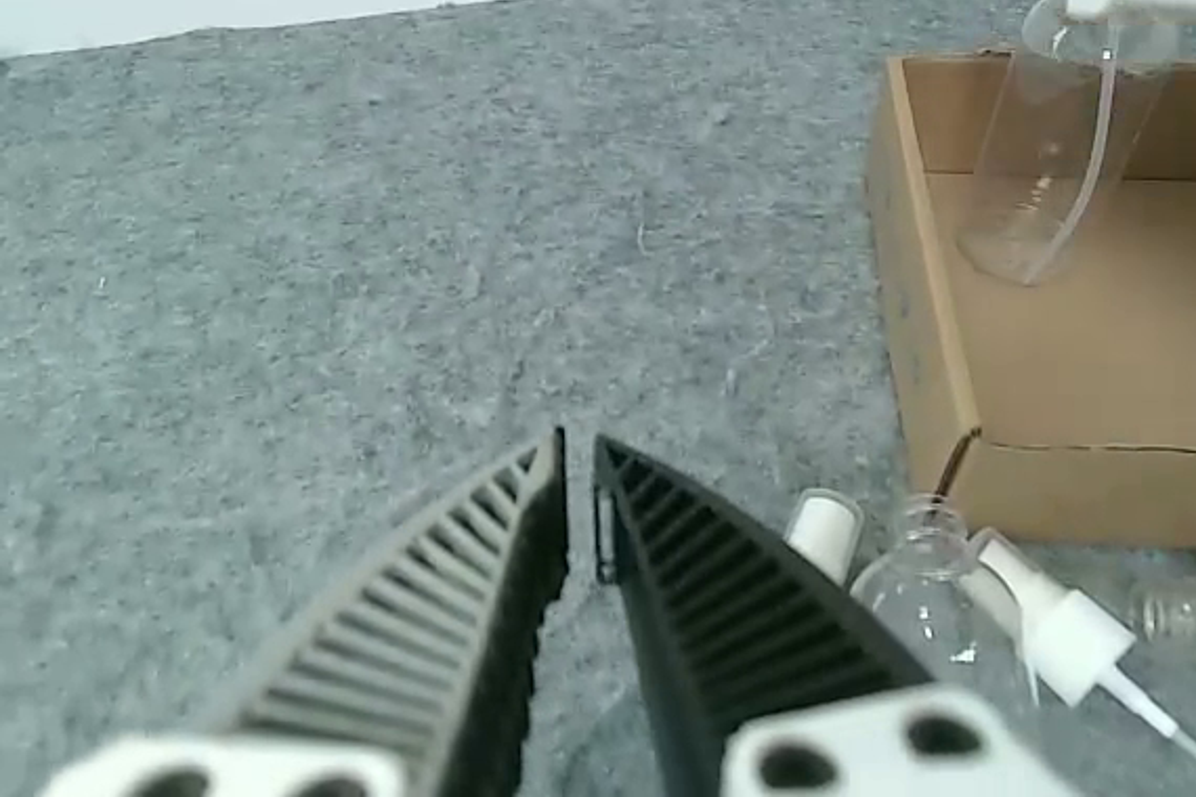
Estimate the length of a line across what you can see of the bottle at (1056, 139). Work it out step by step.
Physical size ≈ 3.9 cm
Edges: (994, 117), (1126, 165)
Size in pixels = sqrt((1126 - 994)^2 + (165 - 117)^2) = 140 px
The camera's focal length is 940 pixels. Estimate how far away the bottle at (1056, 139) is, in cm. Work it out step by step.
Distance from the camera = focal length * physical size / size in pixels = 940 * 3.9 / 140 = 26.2 cm
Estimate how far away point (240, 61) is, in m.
0.377
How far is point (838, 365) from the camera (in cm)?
26.9
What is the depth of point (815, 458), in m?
0.250
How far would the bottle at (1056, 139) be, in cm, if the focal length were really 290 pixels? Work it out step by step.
Distance from the camera = focal length * physical size / size in pixels = 290 * 3.9 / 140 = 8.1 cm
